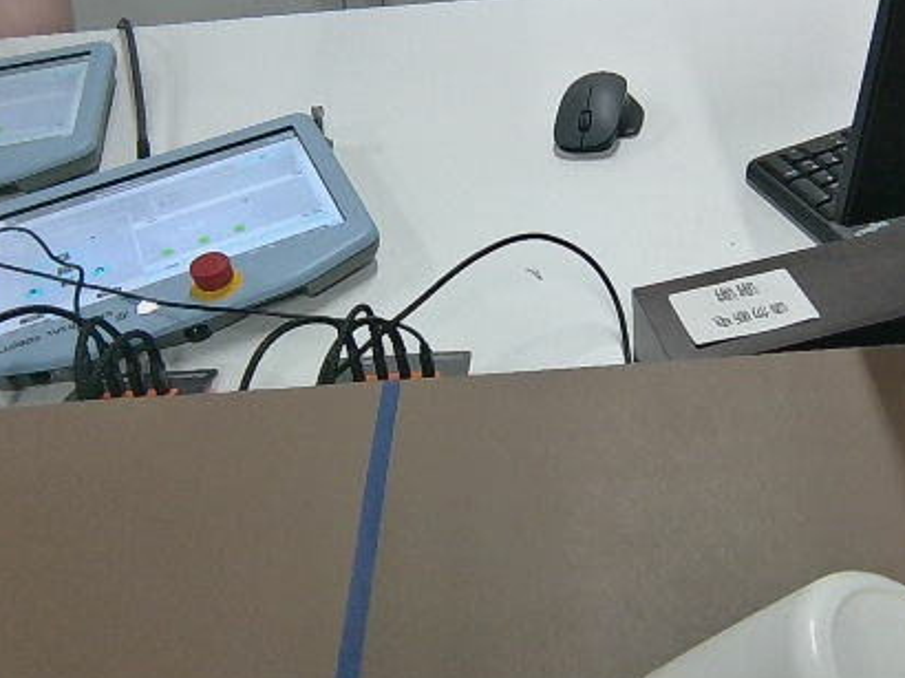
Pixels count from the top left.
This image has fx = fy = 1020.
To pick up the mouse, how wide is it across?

around 7.8cm

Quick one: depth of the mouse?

around 87.9cm

